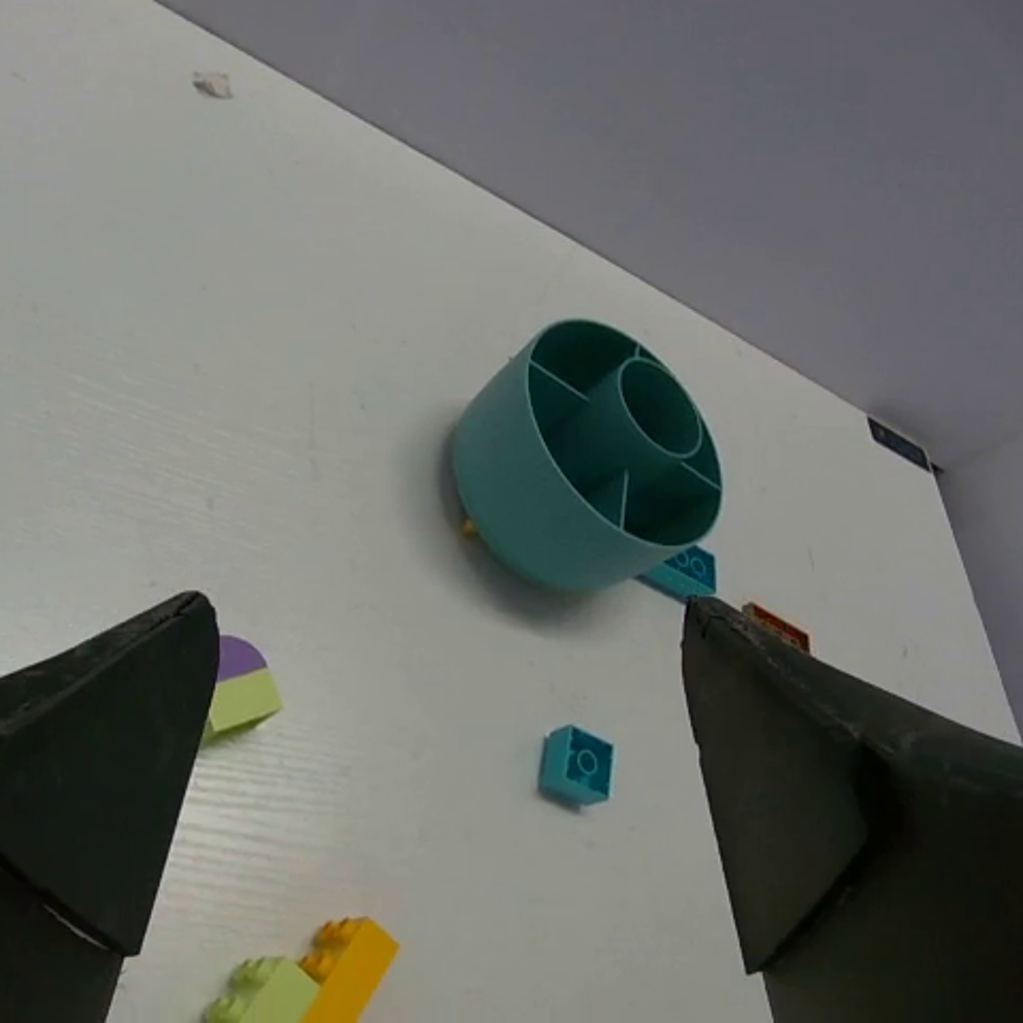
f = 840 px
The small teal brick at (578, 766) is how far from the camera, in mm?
The camera is 443 mm from the small teal brick at (578, 766).
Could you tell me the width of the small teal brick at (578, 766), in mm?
Around 39 mm across.
